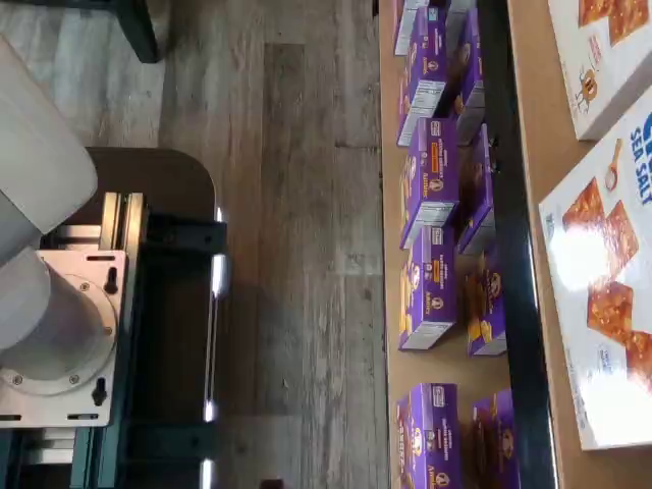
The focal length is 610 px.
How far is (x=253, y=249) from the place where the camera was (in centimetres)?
104.3

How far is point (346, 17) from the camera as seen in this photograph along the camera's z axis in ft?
3.960
